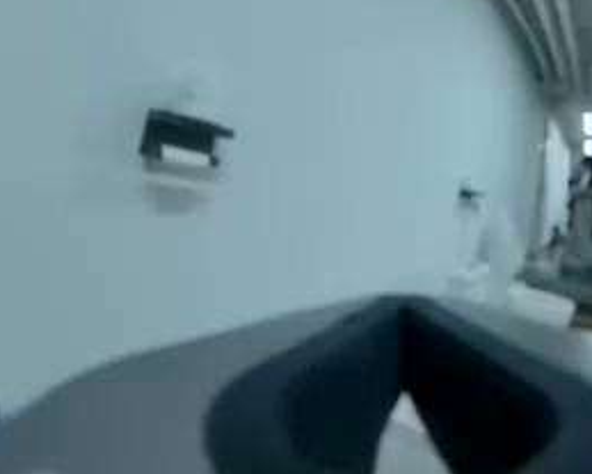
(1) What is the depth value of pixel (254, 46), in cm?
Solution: It's roughly 81.6 cm from the lens.
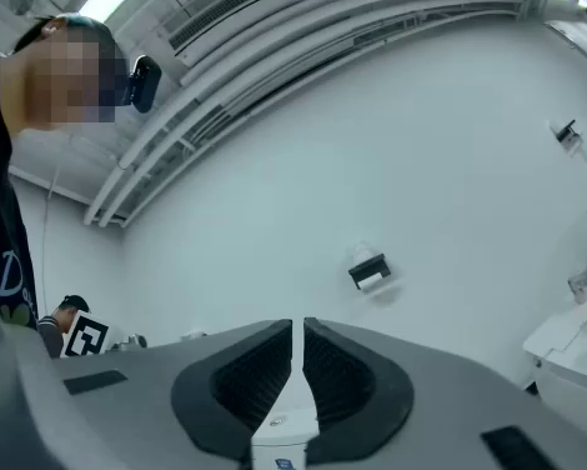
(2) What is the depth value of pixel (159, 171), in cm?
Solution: It's roughly 159.0 cm from the lens.
